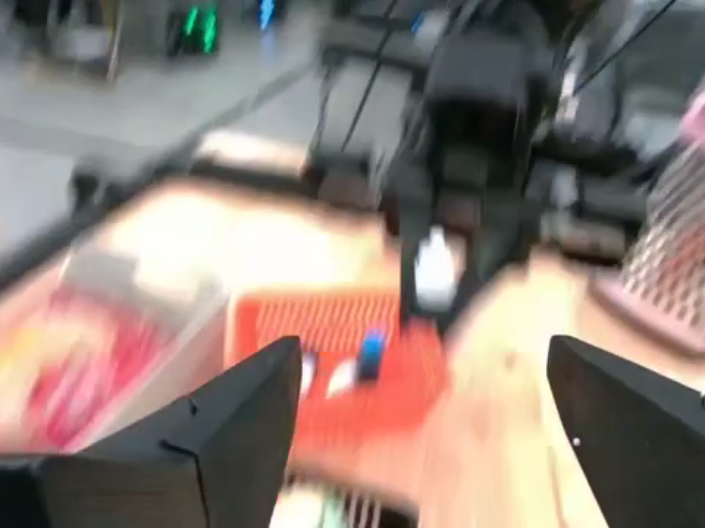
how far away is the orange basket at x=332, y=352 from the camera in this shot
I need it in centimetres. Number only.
41.5
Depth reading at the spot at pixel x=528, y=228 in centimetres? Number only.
24.0
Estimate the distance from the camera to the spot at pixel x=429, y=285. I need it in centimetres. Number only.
23.7
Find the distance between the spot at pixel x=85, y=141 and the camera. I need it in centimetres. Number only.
286.8
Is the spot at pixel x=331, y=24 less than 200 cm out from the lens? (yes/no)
yes
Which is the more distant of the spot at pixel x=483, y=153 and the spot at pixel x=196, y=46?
spot at pixel x=196, y=46
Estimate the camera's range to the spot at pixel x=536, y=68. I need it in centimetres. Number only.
22.4
